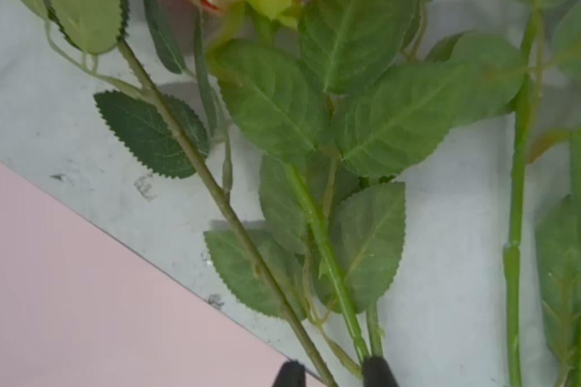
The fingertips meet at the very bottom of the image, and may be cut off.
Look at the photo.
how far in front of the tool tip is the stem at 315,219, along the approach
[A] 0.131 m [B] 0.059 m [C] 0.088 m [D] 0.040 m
[B]
